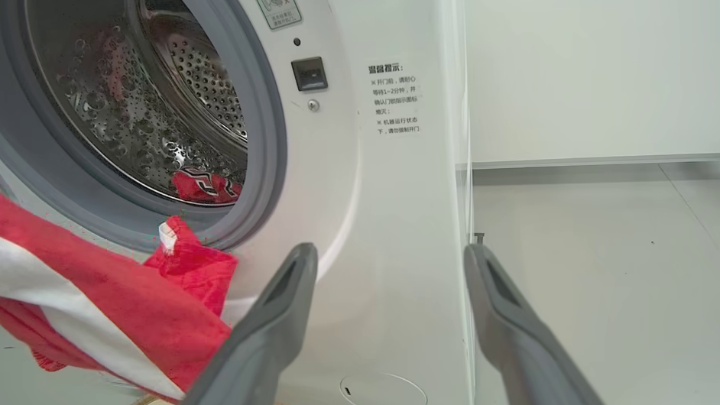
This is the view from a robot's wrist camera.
Operator: How far apart, point to point, are the white partition at (x=613, y=44) and pixel (x=380, y=230)? No need to be exact.
Robot: 68 cm
Operator: Distance of pixel (x=95, y=102) relative to pixel (x=516, y=230)? No need to be exact.
Robot: 76 cm
Operator: From the camera, how far is the white partition at (x=613, y=44)? No need to be exact.
Robot: 71 cm
Operator: Which of pixel (x=225, y=42) and pixel (x=95, y=102) is at the greater distance from the camera?
Robot: pixel (x=95, y=102)
